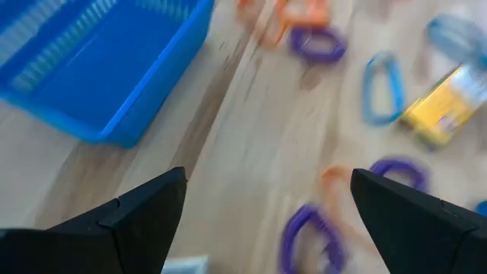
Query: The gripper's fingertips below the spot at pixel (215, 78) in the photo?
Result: Yes.
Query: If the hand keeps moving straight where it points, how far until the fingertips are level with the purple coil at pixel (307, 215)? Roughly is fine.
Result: Estimated 0.05 meters.
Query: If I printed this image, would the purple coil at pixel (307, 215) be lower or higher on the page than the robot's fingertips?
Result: In the image, the purple coil at pixel (307, 215) appears lower than the robot's fingertips.
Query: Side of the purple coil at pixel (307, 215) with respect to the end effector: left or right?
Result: Should be right.
